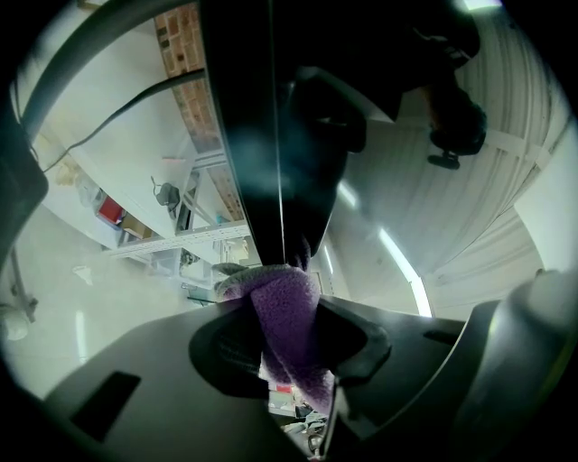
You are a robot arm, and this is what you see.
**Question:** Which has more distance from the camera: the spot at (385, 249) or the fuzzy purple cloth @ (282, 307)?
**Answer:** the spot at (385, 249)

**Question:** Can you measure the spot at (371, 282) to the fuzzy purple cloth @ (282, 307) (centimetres)? A rough figure will do. Say it as you would aloud.
**Answer:** three hundred twenty-eight centimetres

**Question:** depth from camera for the spot at (371, 282)
Answer in centimetres. A rough figure will do. Say it as you would aloud.
**Answer:** two hundred sixty centimetres

**Question:** In this image, which is closer: the spot at (384, 301) or the spot at (209, 292)?
**Answer:** the spot at (209, 292)

